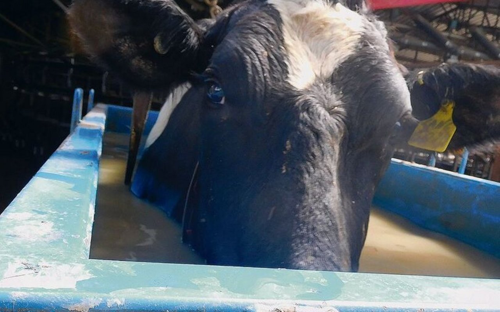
### How long is the yellow ear tag seen at x=435, y=130 please? (in millimetres) Answer in JSON.
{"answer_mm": 77}

### So how far away from us is the yellow ear tag seen at x=435, y=130 in this picture? (in millimetres) Answer in JSON.
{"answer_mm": 1004}

